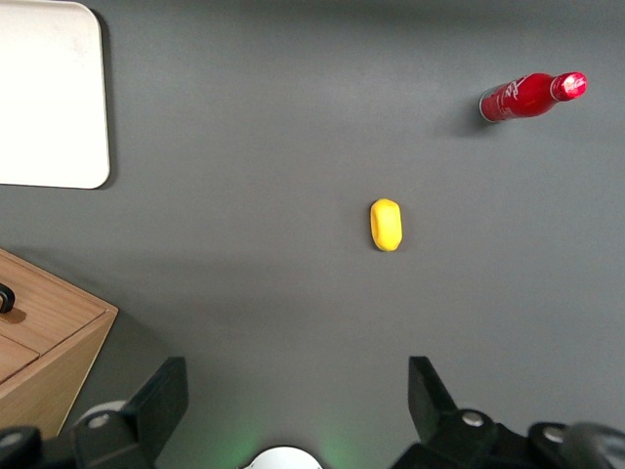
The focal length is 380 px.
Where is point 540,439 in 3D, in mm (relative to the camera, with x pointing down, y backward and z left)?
(48, -87, -52)

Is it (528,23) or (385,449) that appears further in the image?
(385,449)

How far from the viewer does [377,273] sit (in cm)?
63.0

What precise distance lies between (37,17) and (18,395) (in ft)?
1.70

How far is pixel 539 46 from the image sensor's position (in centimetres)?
55.3

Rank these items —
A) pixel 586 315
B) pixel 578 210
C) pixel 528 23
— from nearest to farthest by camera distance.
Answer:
pixel 528 23, pixel 578 210, pixel 586 315

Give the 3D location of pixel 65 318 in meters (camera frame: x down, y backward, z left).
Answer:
(0.124, -0.556, 0.374)

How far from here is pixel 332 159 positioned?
1.932 ft

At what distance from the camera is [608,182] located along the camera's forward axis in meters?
0.60

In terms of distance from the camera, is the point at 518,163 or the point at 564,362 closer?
the point at 518,163

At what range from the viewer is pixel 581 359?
66.7 centimetres

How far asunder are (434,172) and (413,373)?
505 millimetres

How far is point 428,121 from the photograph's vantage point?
57.6 centimetres

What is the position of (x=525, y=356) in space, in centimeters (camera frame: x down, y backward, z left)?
(21.6, -66.5, -37.2)

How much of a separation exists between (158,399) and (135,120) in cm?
56.2

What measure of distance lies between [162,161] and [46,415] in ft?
1.38

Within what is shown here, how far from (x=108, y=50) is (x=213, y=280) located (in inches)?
15.15

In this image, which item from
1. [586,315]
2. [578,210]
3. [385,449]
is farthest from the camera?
[385,449]

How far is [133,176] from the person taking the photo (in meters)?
0.59

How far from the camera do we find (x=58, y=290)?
59.9 cm

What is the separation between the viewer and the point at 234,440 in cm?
70.3

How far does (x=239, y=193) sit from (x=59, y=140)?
0.29 meters

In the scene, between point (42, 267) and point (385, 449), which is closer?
point (42, 267)
